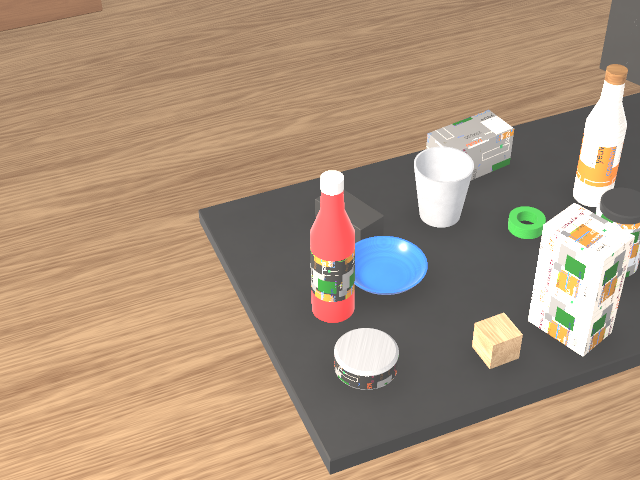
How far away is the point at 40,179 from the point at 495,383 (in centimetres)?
171.6

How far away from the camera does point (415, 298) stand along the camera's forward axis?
4.899 ft

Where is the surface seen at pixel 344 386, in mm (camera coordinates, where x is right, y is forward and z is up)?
(32, 1371, -191)

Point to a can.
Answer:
(366, 358)

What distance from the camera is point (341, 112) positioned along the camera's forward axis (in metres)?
2.966

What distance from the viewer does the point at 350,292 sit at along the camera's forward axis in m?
1.437

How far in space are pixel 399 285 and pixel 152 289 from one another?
105.1cm

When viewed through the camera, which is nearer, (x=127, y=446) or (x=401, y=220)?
(x=401, y=220)

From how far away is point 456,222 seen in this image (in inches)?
63.65

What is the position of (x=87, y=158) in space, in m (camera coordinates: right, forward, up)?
(-0.623, 2.818, 0.218)

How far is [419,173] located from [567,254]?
29.9 centimetres

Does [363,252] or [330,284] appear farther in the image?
[363,252]

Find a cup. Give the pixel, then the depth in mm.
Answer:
(442, 195), 1556 mm

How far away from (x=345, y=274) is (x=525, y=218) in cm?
36.0

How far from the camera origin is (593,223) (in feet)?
4.398

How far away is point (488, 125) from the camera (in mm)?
1687

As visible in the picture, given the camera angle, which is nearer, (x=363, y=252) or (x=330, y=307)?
(x=330, y=307)

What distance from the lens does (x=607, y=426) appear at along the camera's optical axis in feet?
6.928

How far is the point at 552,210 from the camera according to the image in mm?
1637
